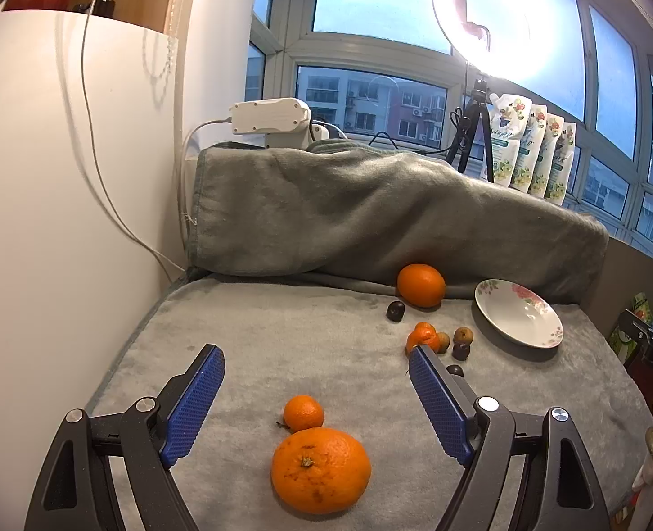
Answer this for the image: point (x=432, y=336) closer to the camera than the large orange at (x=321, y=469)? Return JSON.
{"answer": false}
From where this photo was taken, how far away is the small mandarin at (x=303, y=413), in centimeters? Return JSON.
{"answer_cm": 21.0}
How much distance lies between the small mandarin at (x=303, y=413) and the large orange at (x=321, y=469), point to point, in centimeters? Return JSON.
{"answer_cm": 6.6}
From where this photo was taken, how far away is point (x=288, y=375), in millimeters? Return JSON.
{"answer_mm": 274}
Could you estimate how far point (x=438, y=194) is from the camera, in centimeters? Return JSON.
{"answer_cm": 36.6}
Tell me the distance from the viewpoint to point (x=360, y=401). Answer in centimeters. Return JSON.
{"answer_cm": 25.3}
